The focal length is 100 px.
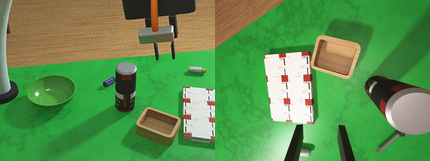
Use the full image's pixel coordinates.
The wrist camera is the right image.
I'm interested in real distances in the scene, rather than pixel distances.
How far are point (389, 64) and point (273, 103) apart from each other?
316mm

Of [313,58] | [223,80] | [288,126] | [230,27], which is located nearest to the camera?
[313,58]

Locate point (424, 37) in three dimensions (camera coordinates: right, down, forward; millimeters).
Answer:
(204, -87, 195)

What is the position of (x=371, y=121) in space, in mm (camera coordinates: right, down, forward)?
(122, 102, 243)

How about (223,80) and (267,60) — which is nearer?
(267,60)

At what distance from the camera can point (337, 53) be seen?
23.5cm

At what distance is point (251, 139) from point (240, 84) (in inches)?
7.86

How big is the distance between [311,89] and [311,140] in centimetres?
15.9

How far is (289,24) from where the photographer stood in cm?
25.4

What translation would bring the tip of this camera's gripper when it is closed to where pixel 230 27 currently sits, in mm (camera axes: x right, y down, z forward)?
(-1239, -771, 1231)

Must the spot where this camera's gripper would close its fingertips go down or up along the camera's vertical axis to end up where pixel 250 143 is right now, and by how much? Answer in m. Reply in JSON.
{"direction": "down", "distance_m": 0.179}

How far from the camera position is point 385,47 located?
21.3 centimetres

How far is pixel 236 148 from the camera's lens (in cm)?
37.4

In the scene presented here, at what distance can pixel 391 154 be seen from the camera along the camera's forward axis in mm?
244

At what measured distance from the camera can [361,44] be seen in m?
0.223

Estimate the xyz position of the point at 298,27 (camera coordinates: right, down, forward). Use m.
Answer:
(-0.061, -0.136, 0.250)

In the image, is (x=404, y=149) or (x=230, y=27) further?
(x=230, y=27)

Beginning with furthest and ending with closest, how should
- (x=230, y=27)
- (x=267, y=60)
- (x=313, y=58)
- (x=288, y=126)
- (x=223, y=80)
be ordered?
1. (x=230, y=27)
2. (x=223, y=80)
3. (x=288, y=126)
4. (x=267, y=60)
5. (x=313, y=58)

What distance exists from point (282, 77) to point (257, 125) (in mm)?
207

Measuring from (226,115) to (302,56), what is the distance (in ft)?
1.225

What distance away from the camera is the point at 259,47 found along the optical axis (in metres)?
0.285

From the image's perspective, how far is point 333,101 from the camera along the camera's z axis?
258 millimetres

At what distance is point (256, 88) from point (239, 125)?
0.167 metres

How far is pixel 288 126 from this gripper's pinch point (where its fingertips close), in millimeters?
253

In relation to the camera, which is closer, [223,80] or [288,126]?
[288,126]

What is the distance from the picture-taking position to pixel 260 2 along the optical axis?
1175mm

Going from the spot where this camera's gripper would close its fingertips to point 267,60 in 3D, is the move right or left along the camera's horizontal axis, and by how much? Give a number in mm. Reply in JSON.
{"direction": "left", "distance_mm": 149}
